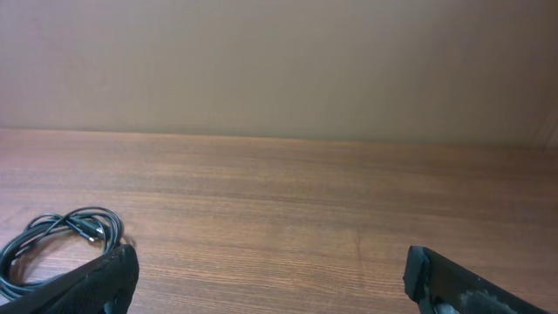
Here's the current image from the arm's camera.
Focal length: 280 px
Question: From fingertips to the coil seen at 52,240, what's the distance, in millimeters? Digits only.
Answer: 390

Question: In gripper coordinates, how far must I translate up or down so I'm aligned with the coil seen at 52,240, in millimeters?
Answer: 172 down

